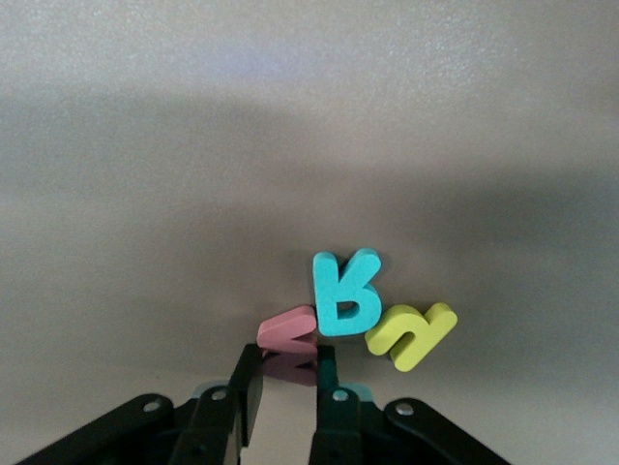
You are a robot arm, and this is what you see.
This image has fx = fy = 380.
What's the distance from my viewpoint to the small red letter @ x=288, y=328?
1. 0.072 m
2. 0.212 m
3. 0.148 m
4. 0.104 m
3

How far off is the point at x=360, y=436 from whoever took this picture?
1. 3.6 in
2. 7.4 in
1

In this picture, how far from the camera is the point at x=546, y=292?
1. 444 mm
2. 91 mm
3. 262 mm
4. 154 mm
4

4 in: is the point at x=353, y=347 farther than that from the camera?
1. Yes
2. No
1

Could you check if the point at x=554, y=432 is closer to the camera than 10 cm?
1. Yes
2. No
2

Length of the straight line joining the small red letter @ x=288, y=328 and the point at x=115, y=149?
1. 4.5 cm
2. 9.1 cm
2

